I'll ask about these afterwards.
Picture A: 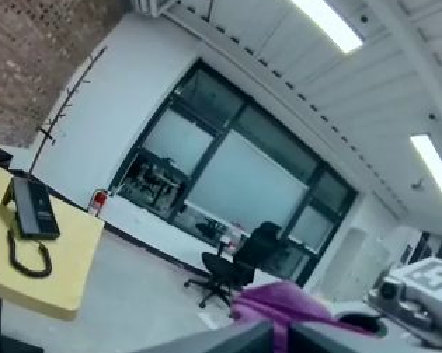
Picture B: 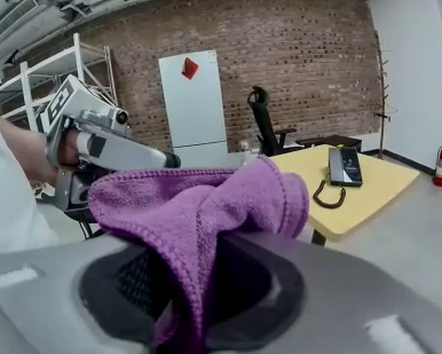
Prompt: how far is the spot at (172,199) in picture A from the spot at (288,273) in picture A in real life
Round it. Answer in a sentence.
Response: The segment joining the spot at (288,273) in picture A and the spot at (172,199) in picture A has a length of 2.2 metres.

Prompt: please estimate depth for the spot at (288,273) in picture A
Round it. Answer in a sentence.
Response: Measured from the camera, the spot at (288,273) in picture A is 3.2 metres away.

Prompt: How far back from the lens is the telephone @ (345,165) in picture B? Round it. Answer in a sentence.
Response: Seen from the camera, the telephone @ (345,165) in picture B lies at a depth of 0.6 metres.

